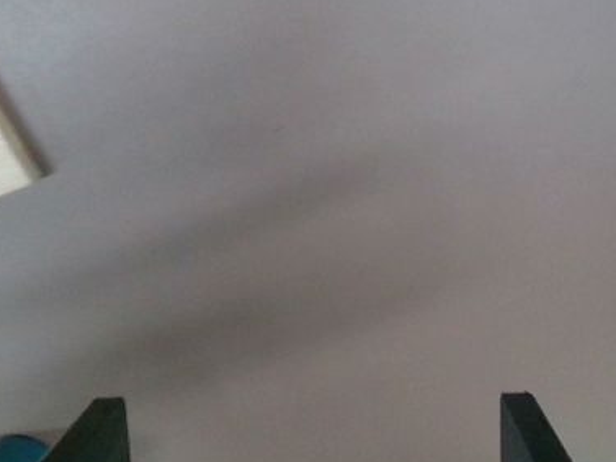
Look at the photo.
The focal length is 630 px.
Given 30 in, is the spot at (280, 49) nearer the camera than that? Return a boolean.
true
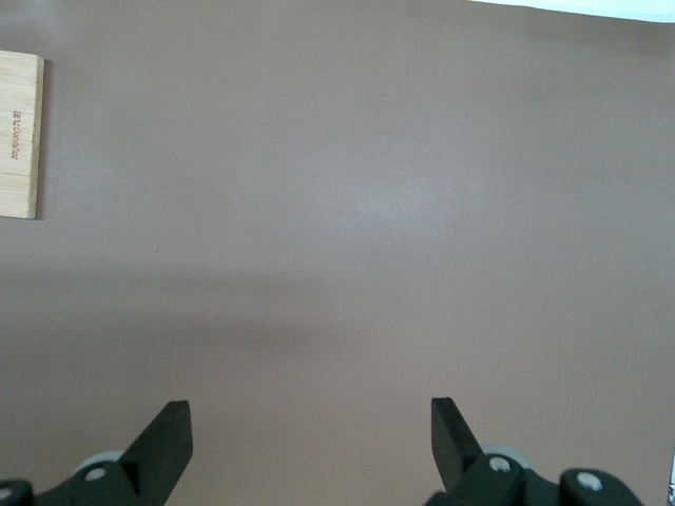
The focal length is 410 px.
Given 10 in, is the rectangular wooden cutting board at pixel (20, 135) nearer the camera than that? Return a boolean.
false
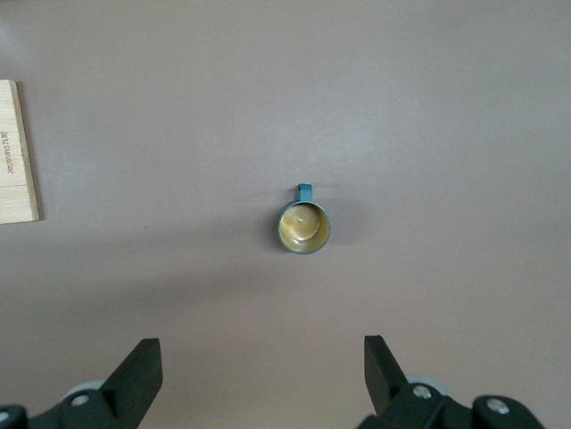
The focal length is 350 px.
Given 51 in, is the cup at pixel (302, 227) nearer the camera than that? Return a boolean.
true
